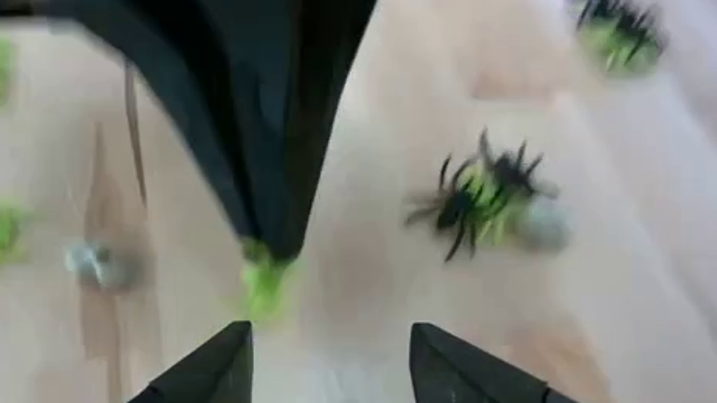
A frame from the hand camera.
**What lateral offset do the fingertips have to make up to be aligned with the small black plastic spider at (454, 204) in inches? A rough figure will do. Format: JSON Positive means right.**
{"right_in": 2}

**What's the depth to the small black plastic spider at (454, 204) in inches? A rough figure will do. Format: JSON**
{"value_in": 7}

